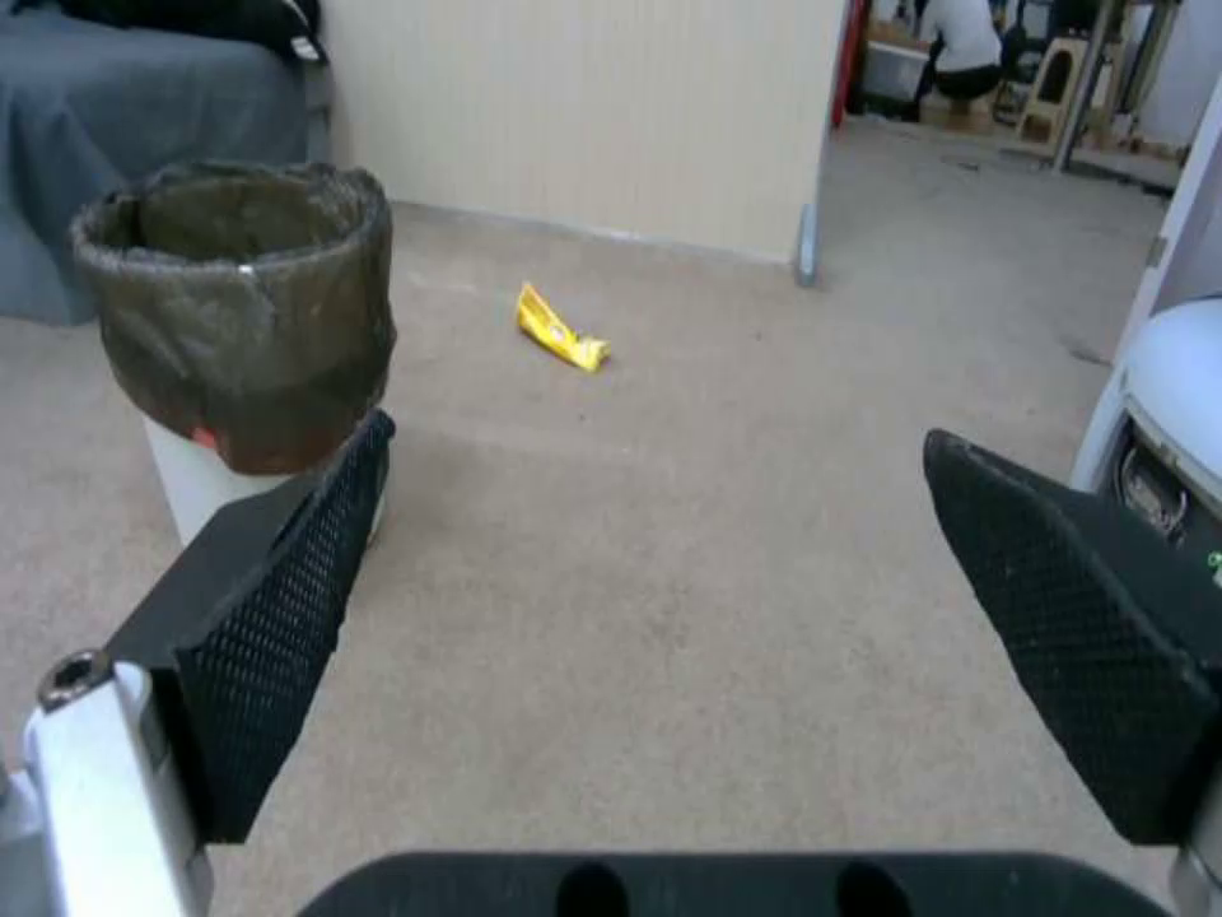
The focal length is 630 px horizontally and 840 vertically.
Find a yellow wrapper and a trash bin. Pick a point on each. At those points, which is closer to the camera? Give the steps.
Yellow wrapper: pixel (559, 334), depth ~ 103.6 cm
Trash bin: pixel (242, 324), depth ~ 47.6 cm
Depths: 47.6 < 103.6
Answer: trash bin
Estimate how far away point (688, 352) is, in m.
1.10
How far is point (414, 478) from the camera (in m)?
0.76
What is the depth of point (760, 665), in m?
0.59
